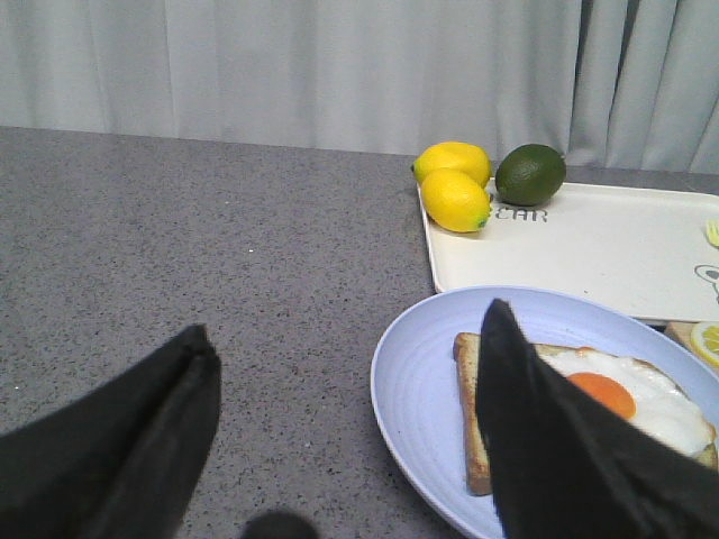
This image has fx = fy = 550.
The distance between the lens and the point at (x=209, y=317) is 0.42 m.
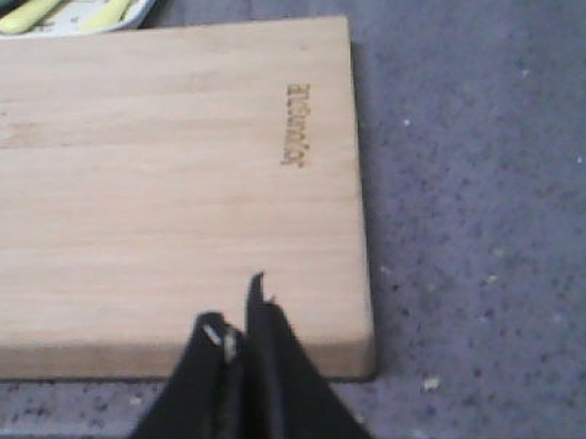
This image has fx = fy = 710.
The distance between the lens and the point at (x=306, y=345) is 0.19 m.
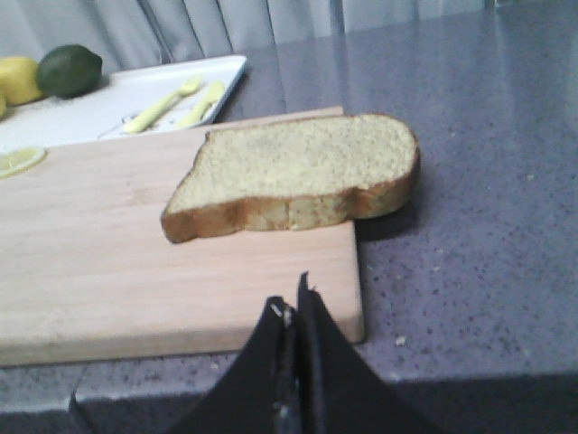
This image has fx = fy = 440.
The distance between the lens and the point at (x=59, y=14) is 0.72 m.
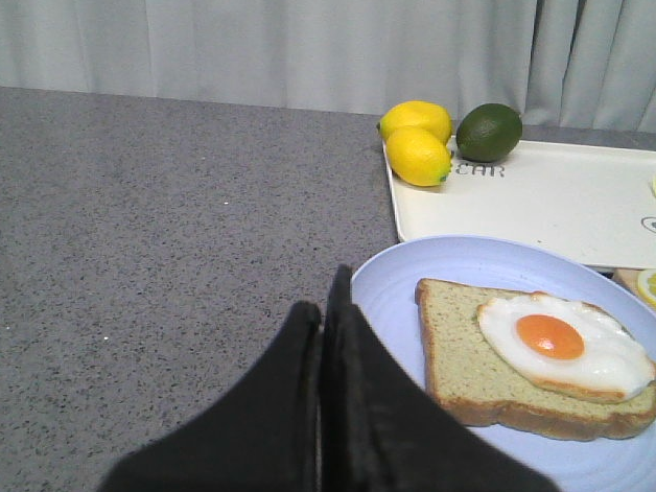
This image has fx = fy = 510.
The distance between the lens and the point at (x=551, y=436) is 0.30 m.
